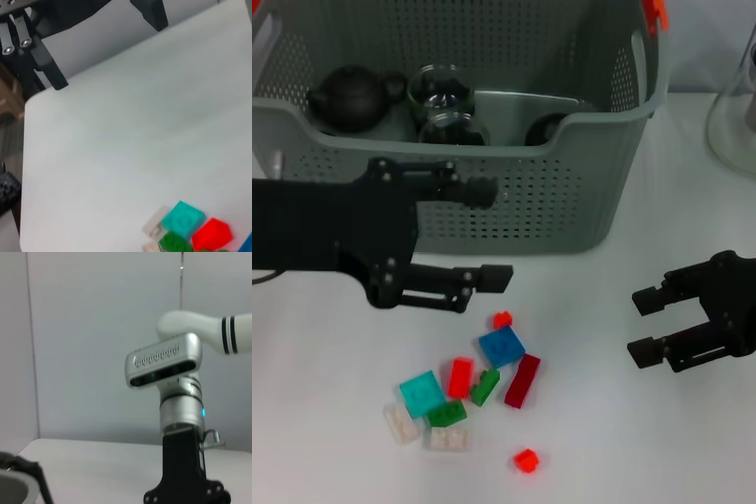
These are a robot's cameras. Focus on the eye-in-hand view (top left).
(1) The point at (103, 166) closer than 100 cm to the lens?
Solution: Yes.
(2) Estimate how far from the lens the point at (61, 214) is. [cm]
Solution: 46.3 cm.
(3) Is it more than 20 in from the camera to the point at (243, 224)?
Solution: No.
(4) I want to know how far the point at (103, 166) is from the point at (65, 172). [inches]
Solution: 2.3 in.
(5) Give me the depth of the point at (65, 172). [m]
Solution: 0.522 m.
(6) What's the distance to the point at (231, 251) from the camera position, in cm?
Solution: 33.3 cm.
